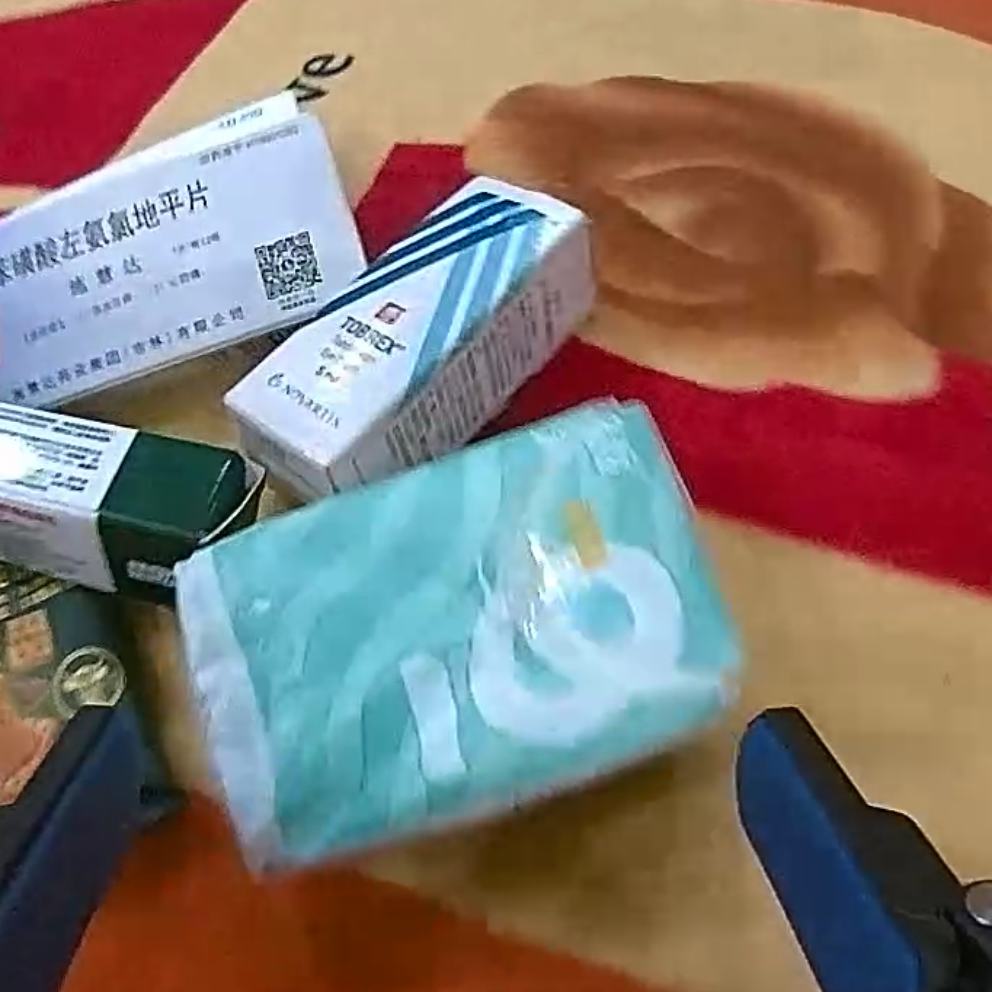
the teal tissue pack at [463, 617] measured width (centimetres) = 5.2
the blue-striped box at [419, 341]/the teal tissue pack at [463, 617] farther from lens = blue-striped box
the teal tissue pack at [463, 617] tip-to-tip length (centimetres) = 7.8
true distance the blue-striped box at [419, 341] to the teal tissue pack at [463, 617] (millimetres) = 51
